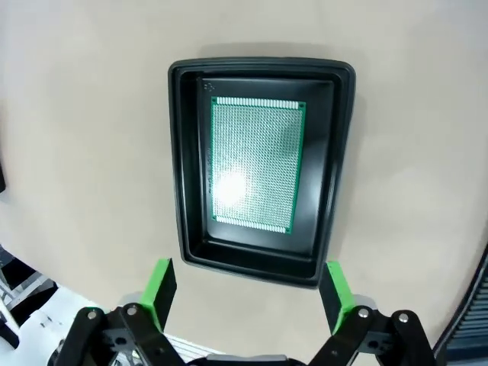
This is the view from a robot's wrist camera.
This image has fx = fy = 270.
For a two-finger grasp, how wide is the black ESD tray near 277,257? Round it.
It's about 13 cm across.
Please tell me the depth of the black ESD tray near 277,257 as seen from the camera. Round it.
The camera is 26 cm from the black ESD tray near 277,257.
